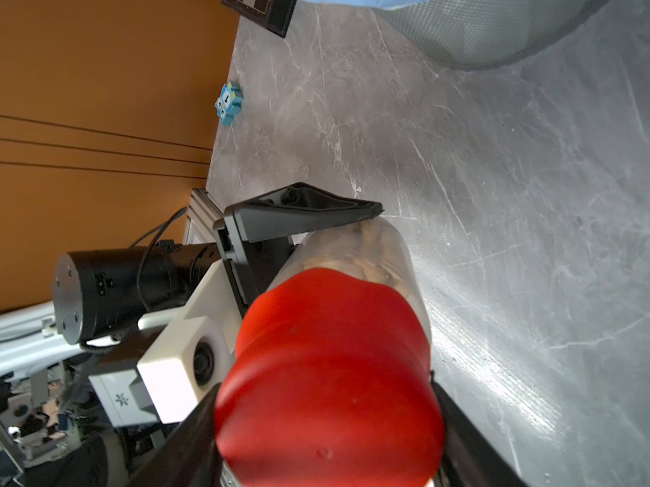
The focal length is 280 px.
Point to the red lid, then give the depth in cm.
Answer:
[325,384], 6.9 cm

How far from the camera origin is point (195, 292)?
152mm

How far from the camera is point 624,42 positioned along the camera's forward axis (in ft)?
0.72

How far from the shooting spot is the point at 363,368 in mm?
70

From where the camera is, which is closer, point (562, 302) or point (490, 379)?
point (562, 302)

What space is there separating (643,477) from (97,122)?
82.7 cm

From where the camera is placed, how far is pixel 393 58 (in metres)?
0.34

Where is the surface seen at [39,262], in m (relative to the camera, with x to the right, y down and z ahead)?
(-0.569, 0.036, 0.561)

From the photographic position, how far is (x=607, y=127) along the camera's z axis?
229mm

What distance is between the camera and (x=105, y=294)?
0.18 m

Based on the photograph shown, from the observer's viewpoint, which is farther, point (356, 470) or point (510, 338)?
point (510, 338)

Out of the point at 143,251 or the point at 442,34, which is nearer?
the point at 143,251

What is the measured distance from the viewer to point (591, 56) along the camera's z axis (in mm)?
231

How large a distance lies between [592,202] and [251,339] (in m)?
0.30

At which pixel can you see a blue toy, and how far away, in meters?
(229, 103), 0.551 meters

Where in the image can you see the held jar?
(371, 254)

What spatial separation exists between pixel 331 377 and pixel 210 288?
0.11 meters

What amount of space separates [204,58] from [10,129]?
0.34 m

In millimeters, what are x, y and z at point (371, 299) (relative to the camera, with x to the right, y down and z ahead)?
(15, 17, 90)

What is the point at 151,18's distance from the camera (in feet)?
1.58
